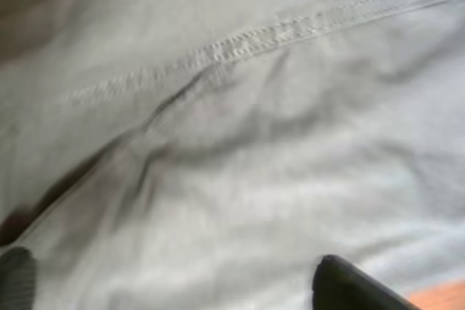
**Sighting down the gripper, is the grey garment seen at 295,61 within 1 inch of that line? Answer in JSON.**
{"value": false}

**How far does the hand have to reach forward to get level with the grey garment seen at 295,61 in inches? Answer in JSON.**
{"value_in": 5.3}

